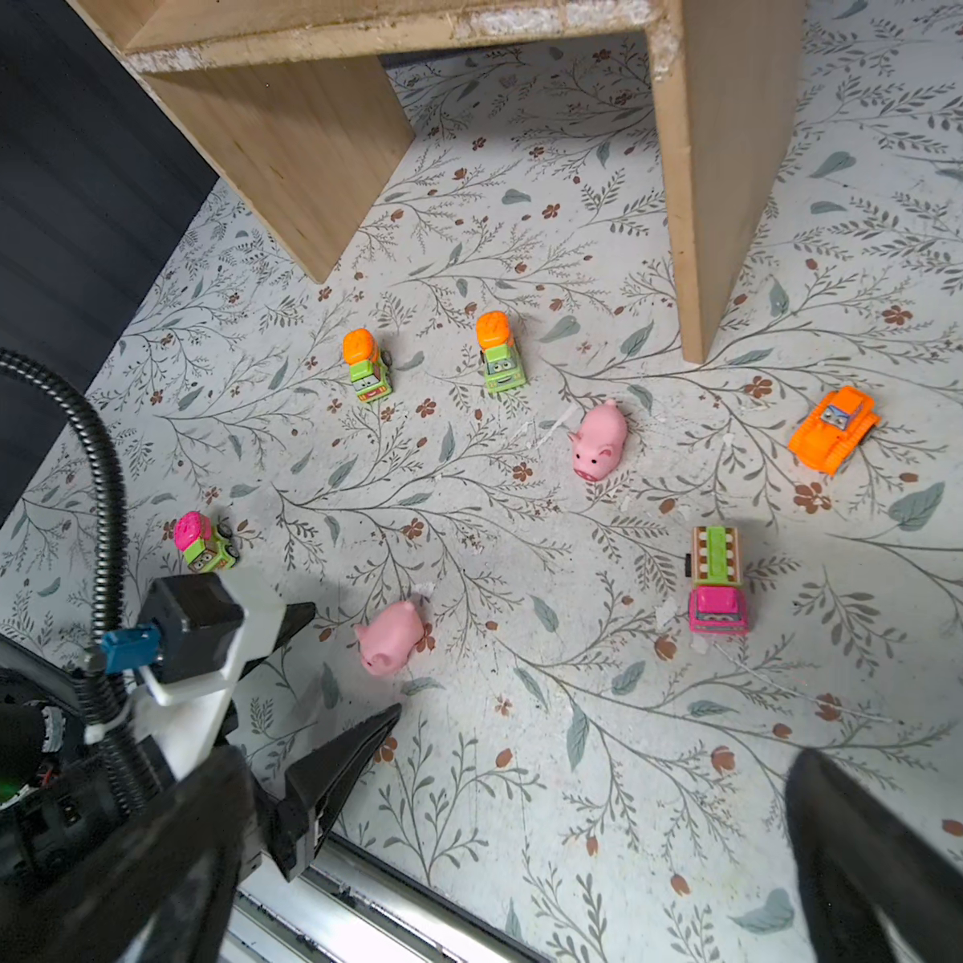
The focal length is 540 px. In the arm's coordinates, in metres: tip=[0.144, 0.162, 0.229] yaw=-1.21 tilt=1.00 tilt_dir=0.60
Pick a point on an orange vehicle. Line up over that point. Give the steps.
Orange vehicle: pixel (838, 423)
Where the gripper would land: (661, 776)
Error right in the picture ≈ 0.118 m
Error up in the picture ≈ 0.157 m
Picture right, in the arm's axes = (cos(yaw), sin(yaw)) = (cos(-1.21), sin(-1.21)) = (0.353, -0.936)
Picture up, in the arm's axes = (-sin(yaw), cos(yaw)) = (0.936, 0.353)
Move = error right × picture right + error up × picture up = 0.118 × (0.353, -0.936) + 0.157 × (0.936, 0.353) = (0.189, -0.055) m
Target = tip + move = (0.144, 0.162) + (0.189, -0.055) = (0.333, 0.107) m
Distance to move = √(0.189² + (-0.055)²) = 0.197 m
Lined up already (within 0.02 m)? 0.197 ≥ 0.02, so no
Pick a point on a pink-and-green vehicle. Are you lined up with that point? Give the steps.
Pink-and-green vehicle: pixel (720, 610)
Where the gripper would land: (661, 776)
Error right in the picture ≈ 0.041 m
Error up in the picture ≈ 0.070 m
Picture right, in the arm's axes = (cos(yaw), sin(yaw)) = (cos(-1.21), sin(-1.21)) = (0.353, -0.936)
Picture up, in the arm's axes = (-sin(yaw), cos(yaw)) = (0.936, 0.353)
Move = error right × picture right + error up × picture up = 0.041 × (0.353, -0.936) + 0.070 × (0.936, 0.353) = (0.080, -0.014) m
Target = tip + move = (0.144, 0.162) + (0.080, -0.014) = (0.224, 0.148) m
Distance to move = √(0.080² + (-0.014)²) = 0.081 m
Lined up (within 0.02 m)? 0.081 ≥ 0.02, so no
